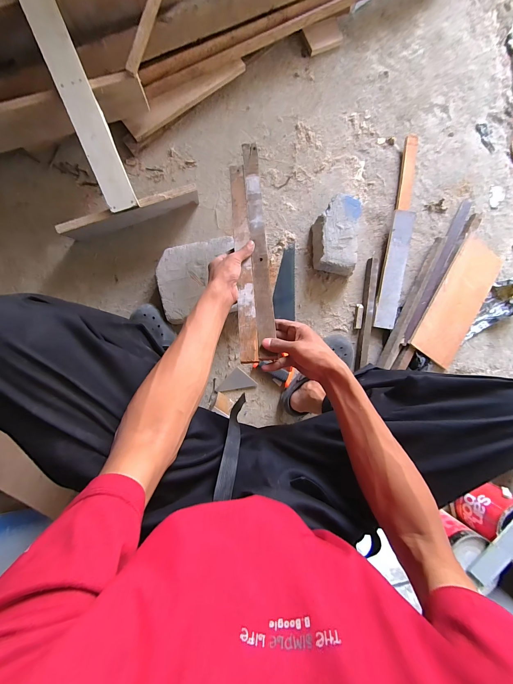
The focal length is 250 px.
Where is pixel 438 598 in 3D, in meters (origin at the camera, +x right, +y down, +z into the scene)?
(0.175, 0.246, 0.245)

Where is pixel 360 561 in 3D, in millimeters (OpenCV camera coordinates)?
(111, 235, 272)

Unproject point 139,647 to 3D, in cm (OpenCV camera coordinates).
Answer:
(-7.8, 20.4, 17.0)

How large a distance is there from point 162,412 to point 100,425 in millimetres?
69

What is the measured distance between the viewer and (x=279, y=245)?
0.782m

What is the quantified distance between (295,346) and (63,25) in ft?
2.839

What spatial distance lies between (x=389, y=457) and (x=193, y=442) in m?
0.284

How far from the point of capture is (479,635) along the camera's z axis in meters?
0.211

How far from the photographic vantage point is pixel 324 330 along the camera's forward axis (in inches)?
31.33

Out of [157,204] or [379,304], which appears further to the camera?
[379,304]

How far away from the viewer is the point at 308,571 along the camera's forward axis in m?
0.238

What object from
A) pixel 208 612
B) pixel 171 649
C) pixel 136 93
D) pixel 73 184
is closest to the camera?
pixel 171 649

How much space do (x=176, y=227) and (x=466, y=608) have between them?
89.8 cm

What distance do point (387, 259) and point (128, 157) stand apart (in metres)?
0.829

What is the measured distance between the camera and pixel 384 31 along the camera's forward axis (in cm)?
81.8

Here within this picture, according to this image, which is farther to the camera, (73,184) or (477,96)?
(477,96)

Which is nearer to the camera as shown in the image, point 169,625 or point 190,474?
point 169,625

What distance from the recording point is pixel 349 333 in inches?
31.46

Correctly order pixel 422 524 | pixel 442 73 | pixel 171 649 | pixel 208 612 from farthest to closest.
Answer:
pixel 442 73, pixel 422 524, pixel 208 612, pixel 171 649

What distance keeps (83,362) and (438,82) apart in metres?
1.287

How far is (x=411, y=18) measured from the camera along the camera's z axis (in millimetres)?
815

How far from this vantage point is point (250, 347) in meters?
0.428

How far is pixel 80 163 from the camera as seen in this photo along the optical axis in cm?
74.3
